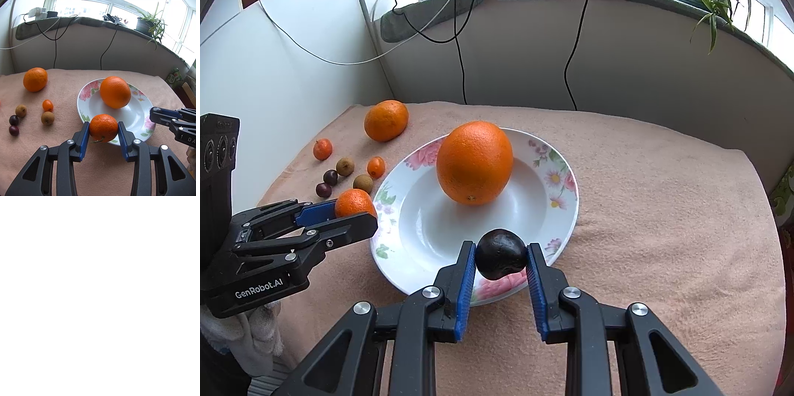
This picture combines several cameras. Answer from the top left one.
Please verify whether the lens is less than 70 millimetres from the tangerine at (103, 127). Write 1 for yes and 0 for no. 0
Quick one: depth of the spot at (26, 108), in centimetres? 15.8
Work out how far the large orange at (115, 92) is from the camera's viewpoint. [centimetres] 17.5
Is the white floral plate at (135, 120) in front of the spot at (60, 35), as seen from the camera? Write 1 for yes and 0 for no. 1
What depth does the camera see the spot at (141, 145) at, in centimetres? 6.6
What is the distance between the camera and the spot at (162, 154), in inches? 1.9
